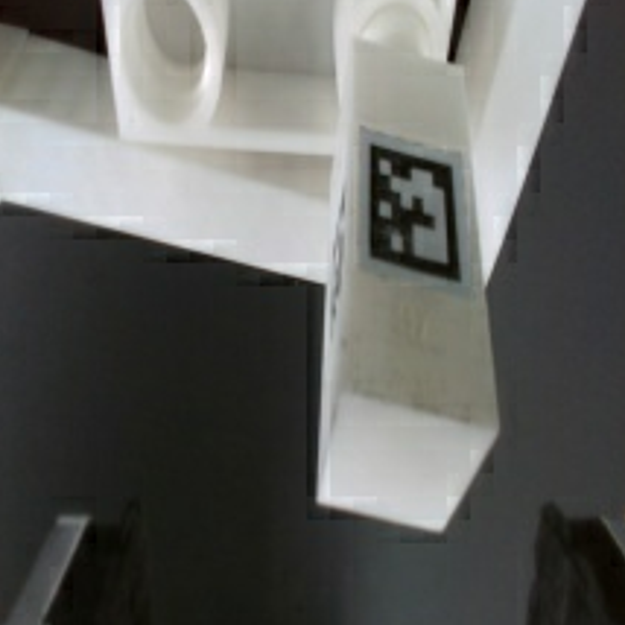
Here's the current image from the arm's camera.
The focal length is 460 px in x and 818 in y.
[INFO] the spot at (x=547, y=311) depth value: 9 in
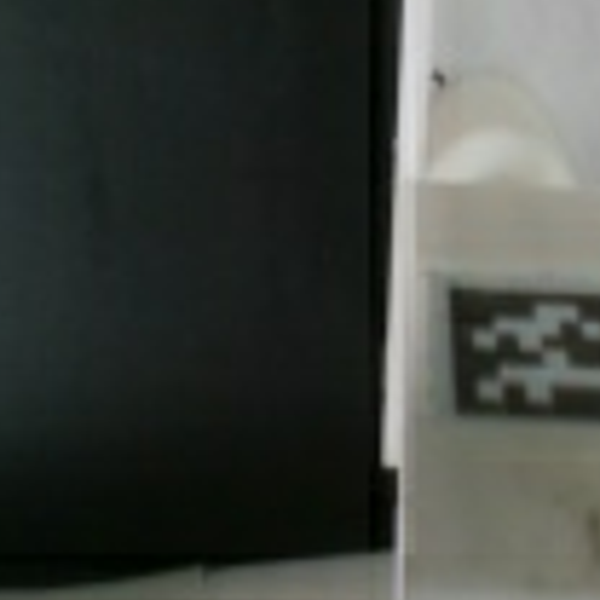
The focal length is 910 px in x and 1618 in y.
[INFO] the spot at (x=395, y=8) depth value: 6 in
